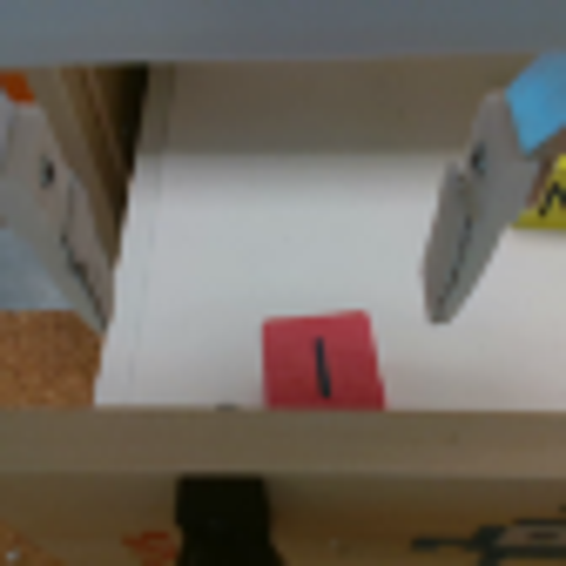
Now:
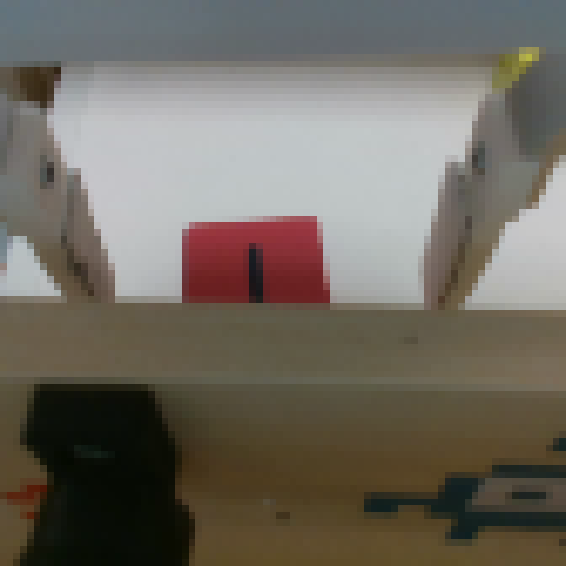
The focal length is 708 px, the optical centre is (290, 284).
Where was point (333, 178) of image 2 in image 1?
[373, 259]
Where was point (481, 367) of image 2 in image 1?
[506, 460]
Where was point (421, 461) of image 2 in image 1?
[458, 517]
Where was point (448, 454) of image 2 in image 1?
[480, 513]
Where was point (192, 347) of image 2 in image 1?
[291, 446]
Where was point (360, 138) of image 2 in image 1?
[394, 221]
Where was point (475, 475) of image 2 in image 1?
[499, 525]
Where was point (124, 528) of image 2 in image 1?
out of view
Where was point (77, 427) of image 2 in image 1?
[213, 509]
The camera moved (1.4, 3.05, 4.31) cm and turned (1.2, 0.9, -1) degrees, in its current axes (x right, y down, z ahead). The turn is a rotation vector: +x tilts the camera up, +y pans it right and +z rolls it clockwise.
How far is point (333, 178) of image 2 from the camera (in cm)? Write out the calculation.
In image 1: (373, 259)
Lens distortion: small
With the camera's turn undone = (373, 259) rotated by (-1.2, -0.9, 1) degrees = (362, 275)
Parallax in y = 275 - 178 = 97 px
Pixels from centre = 275 - 284 = -9 px
Depth = (focal length * move down - pixels from centre * move ahead) / parallax = (708 * 3.05 - (-9) * 4.31) / 97 = (2159.4 - (-38.79)) / 97 = 2198.19 / 97 = 22.7 cm
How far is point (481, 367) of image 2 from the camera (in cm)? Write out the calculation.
In image 1: (506, 460)
Lens distortion: small
With the camera's turn undone = (506, 460) rotated by (-1.2, -0.9, 1) degrees = (492, 479)
Parallax in y = 479 - 367 = 112 px
Pixels from centre = 479 - 284 = 195 px
Depth = (focal length * move down - pixels from centre * move ahead) / parallax = (708 * 3.05 - 195 * 4.31) / 112 = (2159.4 - 840.45) / 112 = 1318.95 / 112 = 11.8 cm
